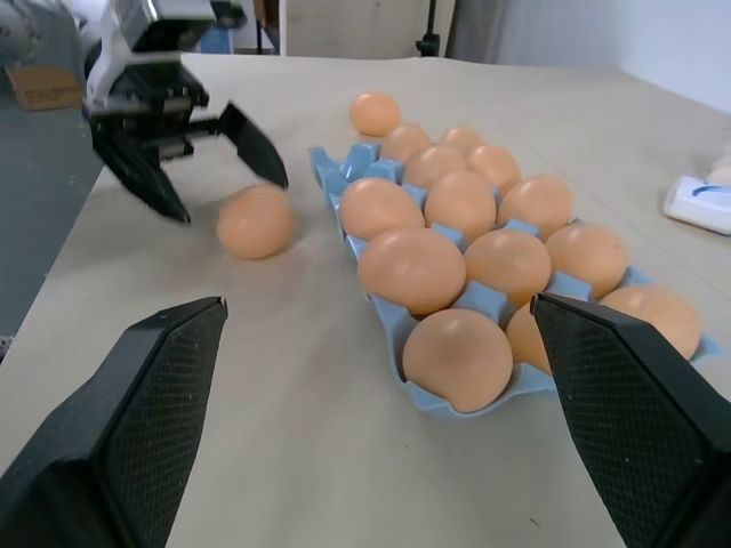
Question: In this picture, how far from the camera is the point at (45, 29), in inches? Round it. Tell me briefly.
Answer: The camera is separated from the point at (45, 29) by 11 in.

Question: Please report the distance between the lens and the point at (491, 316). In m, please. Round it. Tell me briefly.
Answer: The point at (491, 316) has a depth from the camera of 0.21 m.

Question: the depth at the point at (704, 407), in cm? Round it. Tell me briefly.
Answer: From the viewpoint of this photo, the point at (704, 407) is 6 cm away.

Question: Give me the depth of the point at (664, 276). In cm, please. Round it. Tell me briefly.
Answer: The camera is separated from the point at (664, 276) by 30 cm.

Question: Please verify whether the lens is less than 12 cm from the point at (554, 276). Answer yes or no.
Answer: No

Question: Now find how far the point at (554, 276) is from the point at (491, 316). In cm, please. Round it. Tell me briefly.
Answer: From the point at (491, 316) to the point at (554, 276) it is 5 cm.

